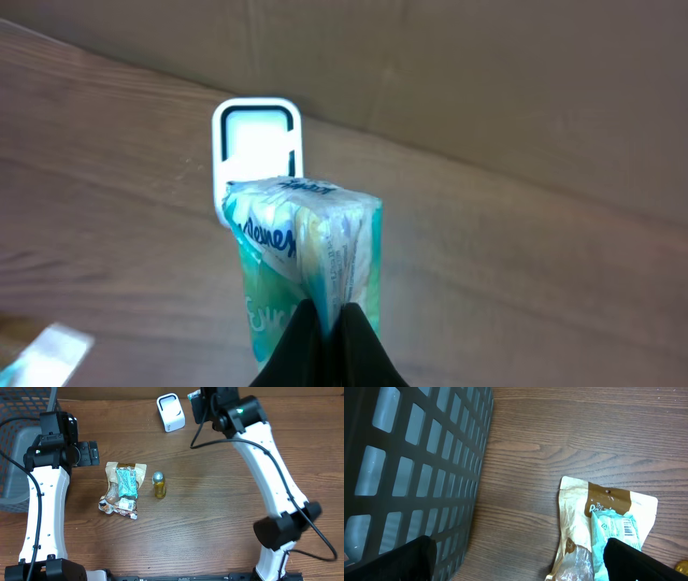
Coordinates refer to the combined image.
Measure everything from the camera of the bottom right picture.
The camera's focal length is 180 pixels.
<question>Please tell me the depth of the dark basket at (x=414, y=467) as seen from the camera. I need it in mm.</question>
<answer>119 millimeters, roughly.</answer>
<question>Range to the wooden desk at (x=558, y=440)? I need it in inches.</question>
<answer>12.3 inches or so.</answer>
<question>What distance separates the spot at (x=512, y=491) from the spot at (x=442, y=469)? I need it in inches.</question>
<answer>~6.7 inches</answer>
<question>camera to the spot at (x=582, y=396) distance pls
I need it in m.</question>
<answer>Around 0.314 meters.</answer>
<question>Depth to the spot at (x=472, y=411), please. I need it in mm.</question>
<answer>204 millimeters or so.</answer>
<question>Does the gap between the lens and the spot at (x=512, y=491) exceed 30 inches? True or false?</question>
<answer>False.</answer>
